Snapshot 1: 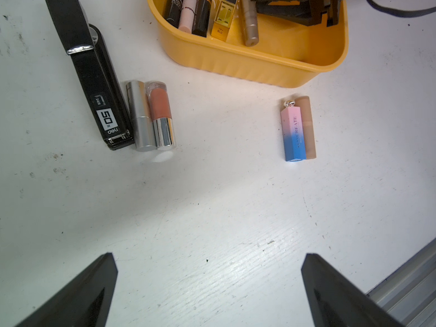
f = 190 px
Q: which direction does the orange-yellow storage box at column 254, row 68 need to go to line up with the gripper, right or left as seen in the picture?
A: Left
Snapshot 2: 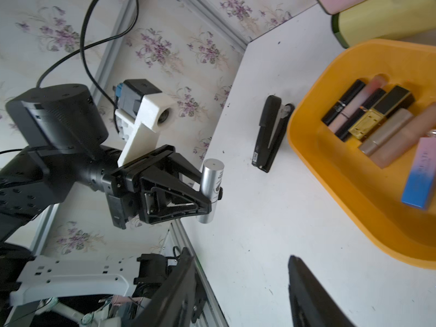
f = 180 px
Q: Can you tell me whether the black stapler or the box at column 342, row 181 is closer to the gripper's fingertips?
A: The box
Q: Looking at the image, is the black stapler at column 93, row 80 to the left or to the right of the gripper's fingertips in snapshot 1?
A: Left
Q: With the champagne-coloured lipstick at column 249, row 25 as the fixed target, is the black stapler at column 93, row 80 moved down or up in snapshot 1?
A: Up
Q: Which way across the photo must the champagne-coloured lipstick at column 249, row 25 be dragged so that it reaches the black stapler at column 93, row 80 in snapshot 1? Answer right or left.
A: Left
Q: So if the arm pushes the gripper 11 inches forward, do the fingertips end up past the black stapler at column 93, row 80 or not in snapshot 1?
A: Yes
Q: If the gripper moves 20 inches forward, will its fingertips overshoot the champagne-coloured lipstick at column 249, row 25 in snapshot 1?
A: Yes
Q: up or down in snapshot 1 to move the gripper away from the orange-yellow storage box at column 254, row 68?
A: Down
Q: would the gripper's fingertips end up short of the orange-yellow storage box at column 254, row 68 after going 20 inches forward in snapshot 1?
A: No
